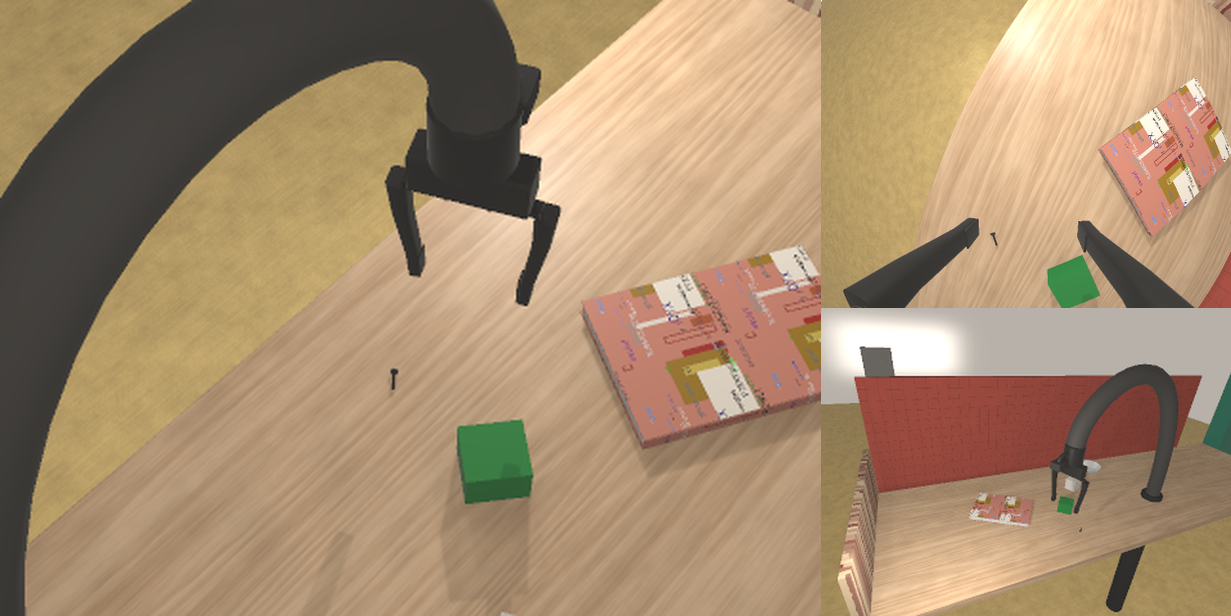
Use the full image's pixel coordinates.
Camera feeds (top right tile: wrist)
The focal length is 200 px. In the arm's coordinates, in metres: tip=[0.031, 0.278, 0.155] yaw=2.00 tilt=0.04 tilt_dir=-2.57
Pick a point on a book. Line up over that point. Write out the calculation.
Book: pixel (1168, 155)
Going straight down, the gripper lands at: (1032, 203)
Offset right in the image ≈ 0.192 m
Offset up in the image ≈ 0.065 m
Image right, in the arm's axes = (cos(yaw), sin(yaw)) = (cos(2.00), sin(2.00)) = (-0.416, 0.909)
Image up, in the arm's axes = (-sin(yaw), cos(yaw)) = (-0.909, -0.416)
Move = offset right * image right + offset up * image up = 0.192 * (-0.416, 0.909) + 0.065 * (-0.909, -0.416) = (-0.139, 0.147) m
Goal = tip + move = (0.031, 0.278) + (-0.139, 0.147) = (-0.108, 0.425) m
Distance to move = sqrt((-0.139)^2 + 0.147^2) = 0.202 m
Lined up already (within 0.02 m)? 0.202 >= 0.02, so no
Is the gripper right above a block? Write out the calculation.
Block: pixel (1072, 283)
Going straight down, the gripper lands at: (1032, 203)
Offset right in the image ≈ 0.053 m
Offset up in the image ≈ -0.098 m
Image right, in the arm's axes = (cos(yaw), sin(yaw)) = (cos(2.00), sin(2.00)) = (-0.416, 0.909)
Image up, in the arm's axes = (-sin(yaw), cos(yaw)) = (-0.909, -0.416)
Move = offset right * image right + offset up * image up = 0.053 * (-0.416, 0.909) + (-0.098) * (-0.909, -0.416) = (0.067, 0.089) m
Goal = tip + move = (0.031, 0.278) + (0.067, 0.089) = (0.098, 0.367) m
Distance to move = sqrt(0.067^2 + 0.089^2) = 0.111 m
Lined up (within 0.02 m)? 0.111 >= 0.02, so no
